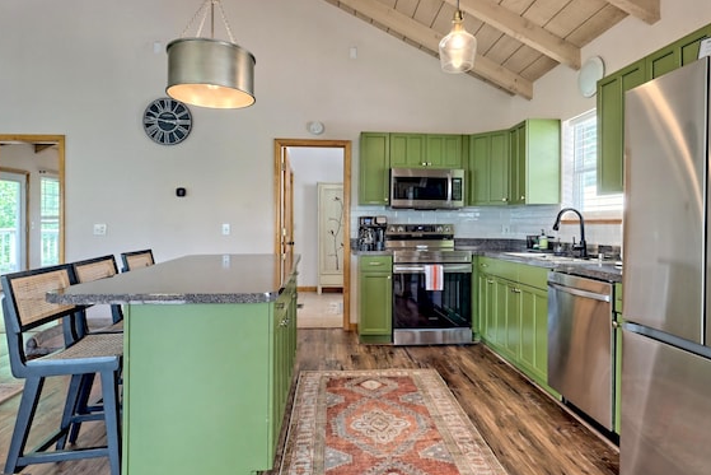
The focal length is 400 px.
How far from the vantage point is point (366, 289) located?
386cm

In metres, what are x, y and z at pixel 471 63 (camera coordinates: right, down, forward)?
(0.70, -1.05, 2.36)

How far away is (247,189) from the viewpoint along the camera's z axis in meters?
4.30

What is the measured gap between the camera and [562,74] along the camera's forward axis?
3.62 metres

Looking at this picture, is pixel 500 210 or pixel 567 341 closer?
pixel 567 341

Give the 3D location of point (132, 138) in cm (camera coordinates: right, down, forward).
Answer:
(-236, -106, 419)

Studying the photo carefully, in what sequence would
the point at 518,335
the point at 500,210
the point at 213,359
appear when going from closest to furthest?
the point at 213,359 → the point at 518,335 → the point at 500,210

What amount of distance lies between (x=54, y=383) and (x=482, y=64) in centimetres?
463

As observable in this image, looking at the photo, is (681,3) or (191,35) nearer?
(681,3)

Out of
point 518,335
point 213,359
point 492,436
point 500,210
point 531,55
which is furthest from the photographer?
point 500,210

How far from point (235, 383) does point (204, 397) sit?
0.14m

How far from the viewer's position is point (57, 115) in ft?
13.5

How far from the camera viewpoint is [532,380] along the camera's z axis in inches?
115

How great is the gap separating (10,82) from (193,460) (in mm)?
4552

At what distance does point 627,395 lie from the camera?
5.59 feet

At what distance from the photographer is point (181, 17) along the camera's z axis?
4.20m

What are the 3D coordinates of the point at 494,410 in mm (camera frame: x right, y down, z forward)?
(862, 1073, 2485)

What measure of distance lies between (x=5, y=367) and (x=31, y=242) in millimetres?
4416

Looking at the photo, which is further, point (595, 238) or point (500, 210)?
point (500, 210)

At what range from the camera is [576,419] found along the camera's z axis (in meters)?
2.38

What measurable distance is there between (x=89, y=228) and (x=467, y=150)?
4.10 m

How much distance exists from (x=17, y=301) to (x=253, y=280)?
90 centimetres

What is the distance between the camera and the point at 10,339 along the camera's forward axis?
5.11ft
